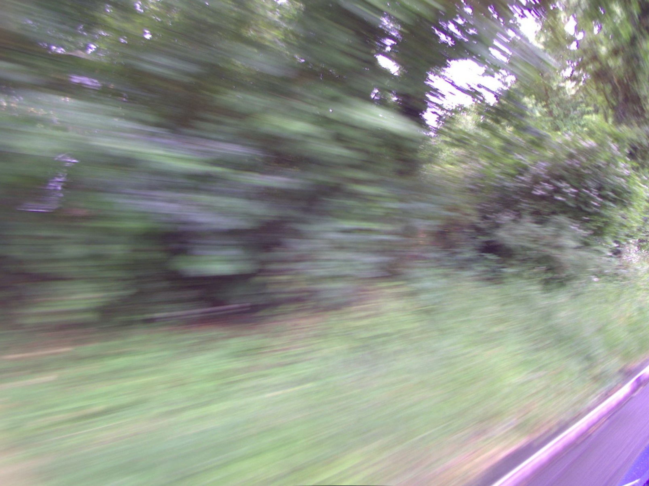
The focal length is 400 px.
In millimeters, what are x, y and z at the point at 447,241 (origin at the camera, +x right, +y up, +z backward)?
(2508, 30, -8076)

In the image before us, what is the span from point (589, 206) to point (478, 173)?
8.13 ft

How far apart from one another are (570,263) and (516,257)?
2.88 ft

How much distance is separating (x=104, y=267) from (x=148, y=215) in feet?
1.86

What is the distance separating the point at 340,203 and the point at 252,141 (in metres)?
1.64

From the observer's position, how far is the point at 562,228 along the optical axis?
722 cm

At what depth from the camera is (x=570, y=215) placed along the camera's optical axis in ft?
26.0

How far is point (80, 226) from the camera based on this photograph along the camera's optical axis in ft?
11.0

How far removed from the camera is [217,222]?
137 inches

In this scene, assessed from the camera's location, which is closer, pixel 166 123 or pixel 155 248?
pixel 155 248

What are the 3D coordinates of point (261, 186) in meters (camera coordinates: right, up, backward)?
(-0.55, 0.48, -3.55)

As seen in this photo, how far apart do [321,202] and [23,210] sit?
107 inches

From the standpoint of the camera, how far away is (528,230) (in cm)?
710

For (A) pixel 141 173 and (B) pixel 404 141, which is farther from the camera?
(B) pixel 404 141

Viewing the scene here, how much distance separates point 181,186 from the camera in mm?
3744

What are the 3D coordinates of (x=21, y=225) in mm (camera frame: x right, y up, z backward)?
(-2690, 152, -3727)

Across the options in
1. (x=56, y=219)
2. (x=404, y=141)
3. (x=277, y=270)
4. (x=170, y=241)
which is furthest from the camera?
(x=170, y=241)

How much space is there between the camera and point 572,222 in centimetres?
809

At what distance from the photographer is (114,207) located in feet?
10.2

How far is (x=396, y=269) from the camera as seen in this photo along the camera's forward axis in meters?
5.70

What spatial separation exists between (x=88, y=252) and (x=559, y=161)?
10047 mm

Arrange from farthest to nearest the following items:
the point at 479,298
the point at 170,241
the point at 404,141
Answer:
1. the point at 479,298
2. the point at 170,241
3. the point at 404,141

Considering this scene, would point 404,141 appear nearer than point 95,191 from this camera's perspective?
No
